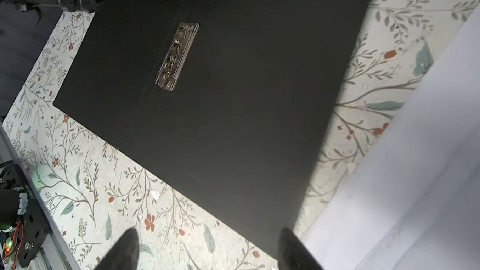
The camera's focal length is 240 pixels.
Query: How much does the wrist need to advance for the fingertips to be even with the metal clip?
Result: 27.4 centimetres
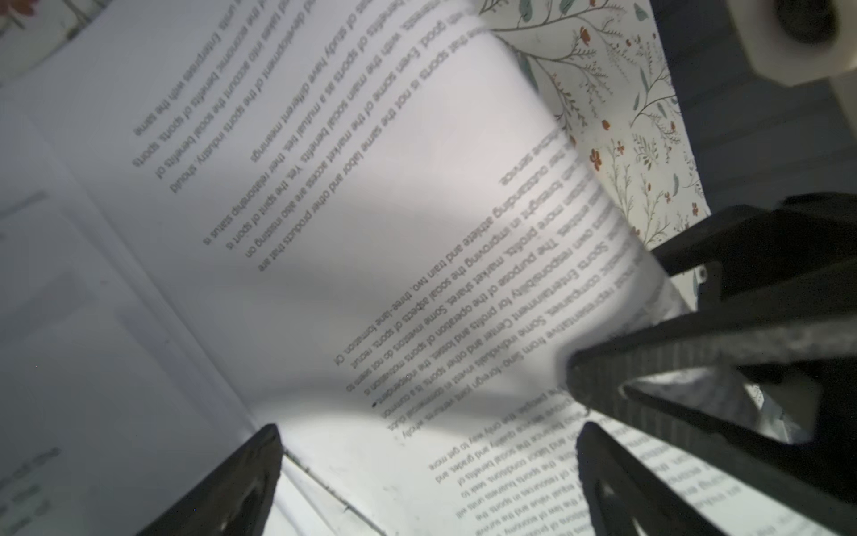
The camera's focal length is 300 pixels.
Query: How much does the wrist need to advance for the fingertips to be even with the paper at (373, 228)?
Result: 2.8 centimetres
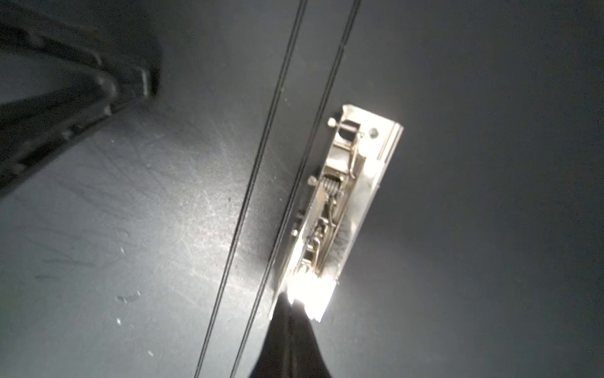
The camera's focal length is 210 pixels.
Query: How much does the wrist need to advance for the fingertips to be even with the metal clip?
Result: 3.0 centimetres
